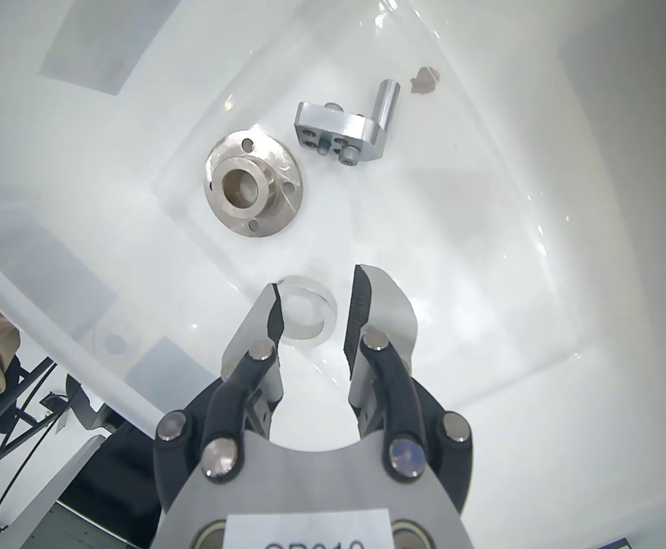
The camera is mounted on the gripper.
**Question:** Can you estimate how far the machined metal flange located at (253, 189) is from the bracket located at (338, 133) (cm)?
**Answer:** 5.7

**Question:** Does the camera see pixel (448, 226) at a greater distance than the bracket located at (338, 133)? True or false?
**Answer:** True

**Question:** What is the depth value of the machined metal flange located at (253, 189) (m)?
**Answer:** 0.140

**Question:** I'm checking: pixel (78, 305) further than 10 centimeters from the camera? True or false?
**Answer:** True

